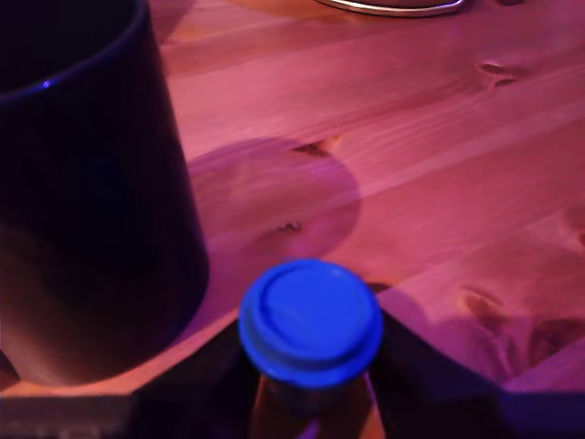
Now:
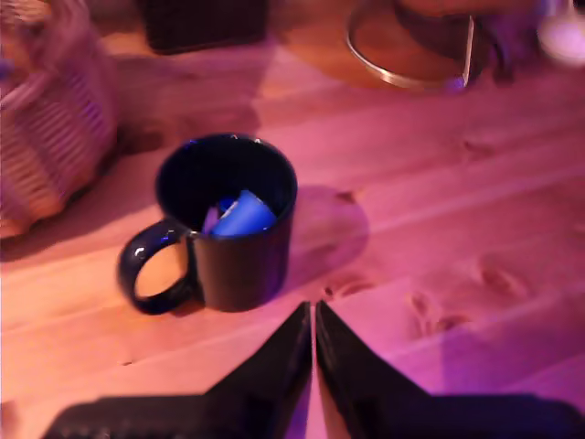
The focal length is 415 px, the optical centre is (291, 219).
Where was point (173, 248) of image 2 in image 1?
out of view
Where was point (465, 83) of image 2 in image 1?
[458, 3]
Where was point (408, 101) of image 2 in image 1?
[388, 29]
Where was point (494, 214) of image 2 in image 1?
[563, 148]
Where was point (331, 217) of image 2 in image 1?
[290, 181]
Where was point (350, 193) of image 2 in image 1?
[318, 144]
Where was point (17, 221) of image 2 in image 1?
out of view
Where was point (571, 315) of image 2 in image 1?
out of view
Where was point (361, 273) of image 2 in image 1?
[357, 267]
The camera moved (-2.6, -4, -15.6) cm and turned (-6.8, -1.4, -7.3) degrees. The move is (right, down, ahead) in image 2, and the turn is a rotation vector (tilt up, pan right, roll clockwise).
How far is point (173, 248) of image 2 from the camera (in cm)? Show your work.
Same point in image 1: out of view, so can't triangulate
Depth by eye ≈ 32.2 cm
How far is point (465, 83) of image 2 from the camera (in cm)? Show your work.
Same point in image 1: (458, 3)
Lens distortion: small
With the camera's turn undone = (458, 3) rotated by (6.8, 1.4, 7.3) degrees = (514, -40)
Parallax in y = -40 − 83 = -123 px
Pixels from centre = -40 − 219 = -259 px
Depth = (focal length × move down − pixels from centre × move ahead) ÷ parallax = (415 × (-4) − (-259) × (-15.6)) ÷ (-123) = (-1660 − 4040.4) ÷ (-123) = -5700.4 ÷ (-123) = 46.3 cm
